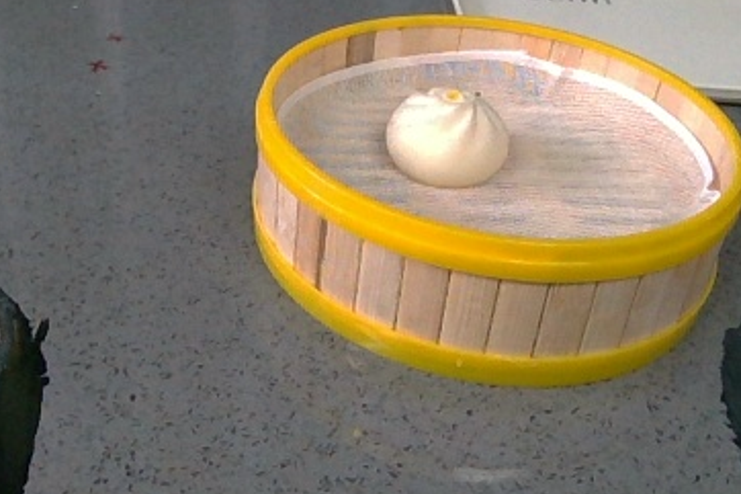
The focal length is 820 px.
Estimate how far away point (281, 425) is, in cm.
29.4
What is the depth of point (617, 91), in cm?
43.7
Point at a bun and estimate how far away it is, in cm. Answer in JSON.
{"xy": [449, 138], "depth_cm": 36.8}
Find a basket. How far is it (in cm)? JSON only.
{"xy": [500, 294], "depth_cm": 29.4}
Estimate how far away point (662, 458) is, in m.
0.290
